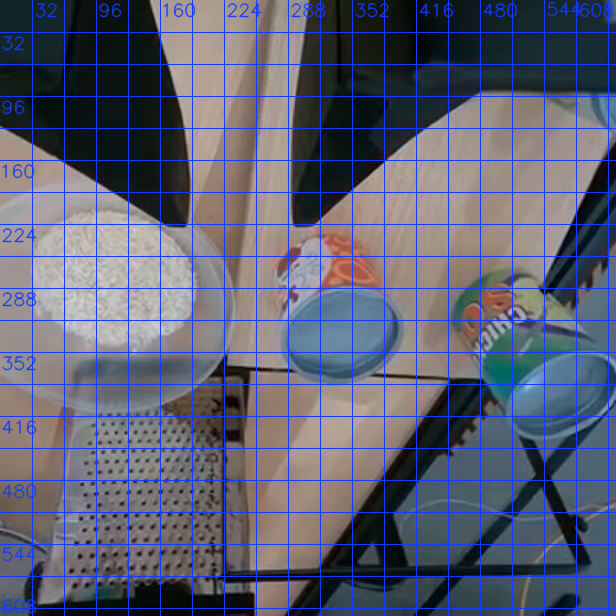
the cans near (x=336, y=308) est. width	5.9 cm
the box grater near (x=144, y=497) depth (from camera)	32.6 cm
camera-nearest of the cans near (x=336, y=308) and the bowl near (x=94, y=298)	the cans
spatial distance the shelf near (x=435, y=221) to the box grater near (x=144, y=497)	23.6 cm
